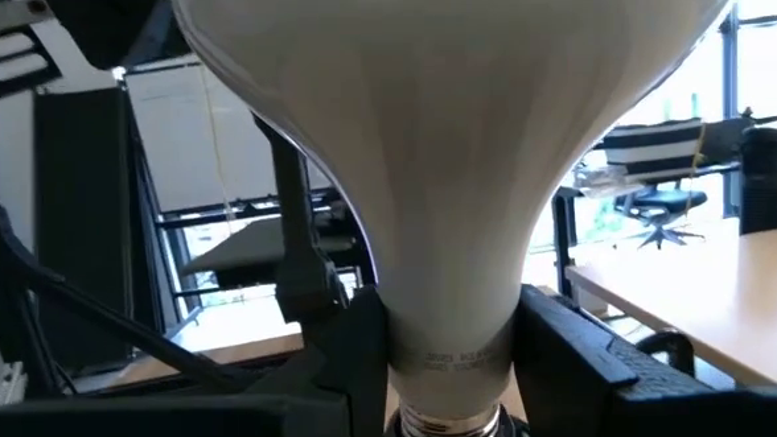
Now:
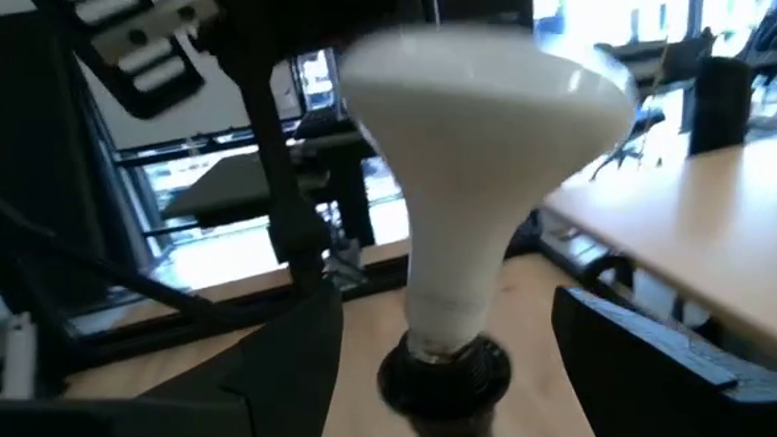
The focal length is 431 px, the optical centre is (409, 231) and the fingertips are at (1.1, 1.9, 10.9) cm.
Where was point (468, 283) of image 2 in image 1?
[467, 322]
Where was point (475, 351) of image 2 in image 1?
out of view
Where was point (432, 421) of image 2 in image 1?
out of view
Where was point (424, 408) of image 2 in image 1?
out of view
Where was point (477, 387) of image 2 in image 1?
out of view
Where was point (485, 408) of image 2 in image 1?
out of view
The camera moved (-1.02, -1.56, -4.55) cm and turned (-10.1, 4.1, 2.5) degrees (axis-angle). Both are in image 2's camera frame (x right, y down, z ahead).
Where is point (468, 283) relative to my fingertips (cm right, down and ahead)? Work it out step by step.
Match in image 1: (467, 322)
Lens distortion: small
With the camera's turn undone = (467, 322) rotated by (10.1, -4.1, -2.5) degrees = (437, 242)
Shift in y = 242 - 283 = -41 px
Pixels from centre = 242 - 231 = 11 px
Depth = (focal length · move down - pixels from centre · move ahead) / shift = (431 · (-1.56) - 11 · (-4.55)) / (-41) = (-672.36 - (-50.05)) / (-41) = -622.31 / (-41) = 15.2 cm
Right of the camera = (x - centre x) · depth / focal length = (468 - 409) · 15.2 / 431 = 2.1 cm
Down from the camera = (y - centre y) · depth / focal length = (283 - 231) · 15.2 / 431 = 1.8 cm
From the fingertips = (right, down, depth) - fingertips = (2.1, 1.8, 15.2) - (1.1, 1.9, 10.9) = (1.0, -0.1, 4.3) cm
Would the fingertips close on that exact spot? no
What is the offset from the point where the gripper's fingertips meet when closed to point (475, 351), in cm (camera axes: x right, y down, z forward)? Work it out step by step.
Match in image 1: out of view, so can't triangulate
Estimated depth ≈ 17.3 cm
Right of the camera = (x - centre x) · depth / focal length = (475 - 409) · 17.3 / 431 = 2.6 cm
Down from the camera = (y - centre y) · depth / focal length = (351 - 231) · 17.3 / 431 = 4.8 cm
From the fingertips = (right, down, depth) - fingertips = (2.6, 4.8, 17.3) - (1.1, 1.9, 10.9) = (1.5, 2.9, 6.4) cm
Would the fingertips close on that exact spot? no
